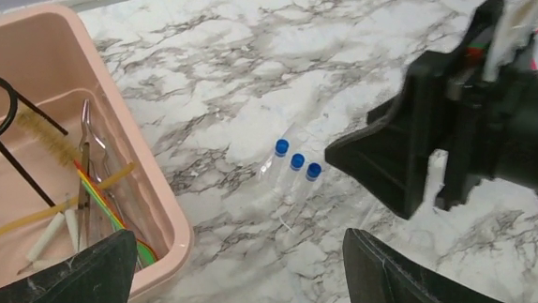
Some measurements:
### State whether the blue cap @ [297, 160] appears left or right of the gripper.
right

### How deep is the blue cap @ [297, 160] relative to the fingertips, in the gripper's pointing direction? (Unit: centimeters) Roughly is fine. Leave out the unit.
20

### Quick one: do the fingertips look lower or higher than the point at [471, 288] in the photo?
higher

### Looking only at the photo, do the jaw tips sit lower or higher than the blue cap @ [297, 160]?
lower

